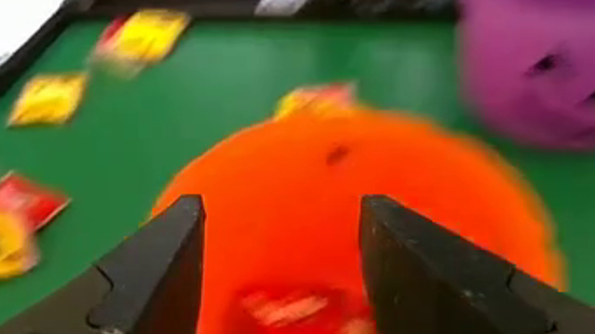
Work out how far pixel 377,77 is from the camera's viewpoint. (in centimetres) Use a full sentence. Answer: The z-distance from the camera to pixel 377,77 is 58.1 centimeters.
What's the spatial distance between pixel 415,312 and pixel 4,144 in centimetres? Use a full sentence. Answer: The distance of pixel 415,312 from pixel 4,144 is about 56.6 centimeters.
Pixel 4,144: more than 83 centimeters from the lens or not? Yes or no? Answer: No.
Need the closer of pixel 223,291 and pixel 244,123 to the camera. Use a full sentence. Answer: When pixel 223,291 and pixel 244,123 are compared by distance to the camera, the closer is pixel 223,291.
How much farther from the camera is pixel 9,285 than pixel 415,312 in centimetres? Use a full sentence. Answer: The front-to-back separation from pixel 415,312 back to pixel 9,285 is 33.5 centimeters.
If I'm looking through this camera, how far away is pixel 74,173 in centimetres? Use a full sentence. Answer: Relative to the camera, pixel 74,173 sits at a depth of 50.9 centimeters.
